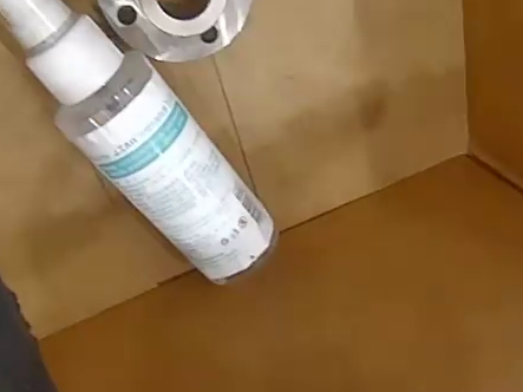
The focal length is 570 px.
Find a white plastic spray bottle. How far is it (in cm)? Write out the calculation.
Pixel: (121, 111)
Edge pixels: (82, 151), (163, 78)
Size in the image = sqrt((163 - 82)^2 + (151 - 78)^2) = 109 px
True size ≈ 3.8 cm
Depth = focal length * true size / size in the image = 570 * 3.8 / 109 = 19.9 cm
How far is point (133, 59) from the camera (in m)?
0.19
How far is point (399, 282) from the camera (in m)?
0.24
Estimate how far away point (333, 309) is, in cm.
23.6
